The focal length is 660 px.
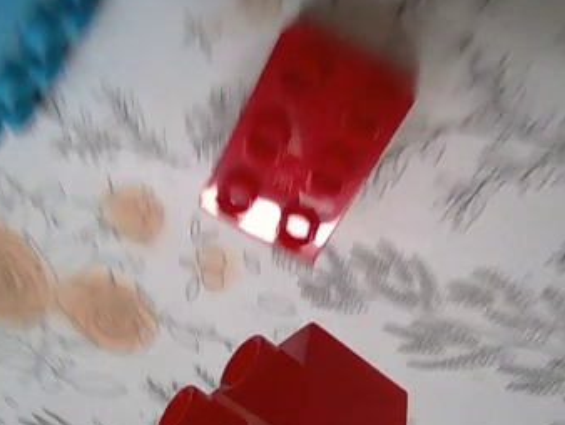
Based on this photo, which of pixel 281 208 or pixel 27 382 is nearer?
pixel 281 208

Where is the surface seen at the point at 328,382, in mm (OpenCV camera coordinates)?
(6, 22, 86)

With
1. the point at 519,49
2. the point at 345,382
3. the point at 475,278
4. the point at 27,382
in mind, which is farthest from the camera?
the point at 27,382

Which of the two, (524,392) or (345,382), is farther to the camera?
(524,392)

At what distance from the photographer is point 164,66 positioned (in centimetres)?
16.6

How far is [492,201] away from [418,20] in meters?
0.05

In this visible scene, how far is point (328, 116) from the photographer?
142 mm

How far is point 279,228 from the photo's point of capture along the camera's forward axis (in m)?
0.15

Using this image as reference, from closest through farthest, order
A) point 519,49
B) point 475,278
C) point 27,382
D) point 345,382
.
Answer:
point 345,382, point 519,49, point 475,278, point 27,382

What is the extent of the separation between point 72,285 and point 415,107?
0.12 m

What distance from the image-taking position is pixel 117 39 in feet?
0.54

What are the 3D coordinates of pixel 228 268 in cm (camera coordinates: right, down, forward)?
(-1.6, 1.6, 18.7)

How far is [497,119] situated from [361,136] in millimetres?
37

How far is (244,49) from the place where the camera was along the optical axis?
6.30 inches

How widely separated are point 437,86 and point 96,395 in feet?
0.50

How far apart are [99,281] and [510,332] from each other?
0.12m

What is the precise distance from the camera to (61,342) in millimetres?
213

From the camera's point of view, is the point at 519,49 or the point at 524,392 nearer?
the point at 519,49

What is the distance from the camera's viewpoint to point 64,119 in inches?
6.99

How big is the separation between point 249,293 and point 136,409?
67 mm

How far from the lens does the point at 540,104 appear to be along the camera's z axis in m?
0.15

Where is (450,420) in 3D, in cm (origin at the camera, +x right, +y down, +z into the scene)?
(5.0, 6.3, 19.5)

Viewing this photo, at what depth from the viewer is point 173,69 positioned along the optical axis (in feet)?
0.54
